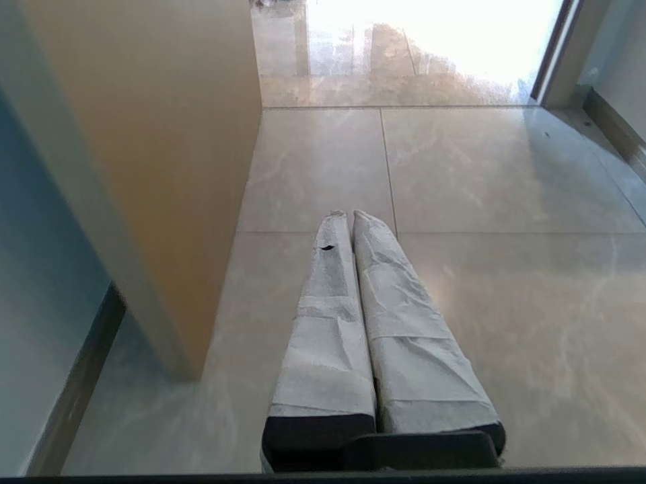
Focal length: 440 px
> What's the length of the vector from the surface at 274,304 to the surface at 189,254?
(1) 9.8 inches
(2) 6.3 inches
(1)
> In this image, which is closer: the surface at 254,234 or the surface at 189,254?
(1) the surface at 189,254
(2) the surface at 254,234
(1)
> Is the surface at 616,102 less than 30 inches from the camera?
(1) Yes
(2) No
(2)
> Which is the closer of the two, the surface at 531,193 or the surface at 517,384?
(1) the surface at 517,384
(2) the surface at 531,193
(1)
